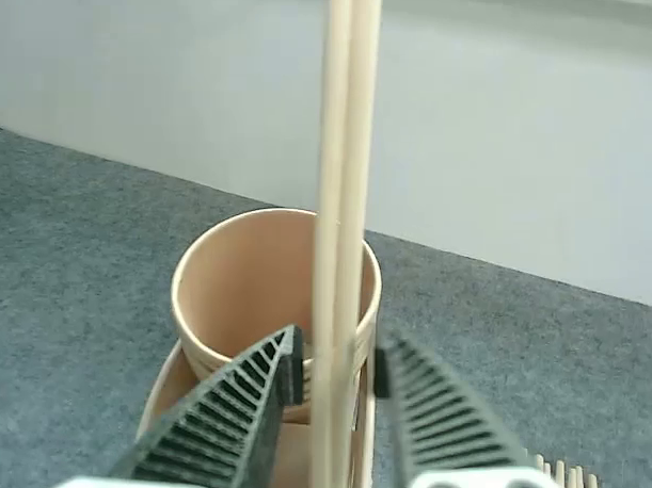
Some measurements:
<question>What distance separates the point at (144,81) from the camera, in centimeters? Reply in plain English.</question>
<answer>Close to 49.2 centimetres.</answer>
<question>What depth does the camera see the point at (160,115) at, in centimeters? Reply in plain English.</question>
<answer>Estimated at 50.8 centimetres.</answer>
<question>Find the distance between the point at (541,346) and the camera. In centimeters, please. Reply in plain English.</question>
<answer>About 37.5 centimetres.</answer>
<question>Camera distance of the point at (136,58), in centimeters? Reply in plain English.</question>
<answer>47.9 centimetres or so.</answer>
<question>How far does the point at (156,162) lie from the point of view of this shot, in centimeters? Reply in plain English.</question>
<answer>Depth: 55.1 centimetres.</answer>
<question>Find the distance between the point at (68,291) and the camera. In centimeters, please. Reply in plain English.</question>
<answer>It's about 41.1 centimetres away.</answer>
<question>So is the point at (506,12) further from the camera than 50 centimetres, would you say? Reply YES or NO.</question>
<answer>NO</answer>
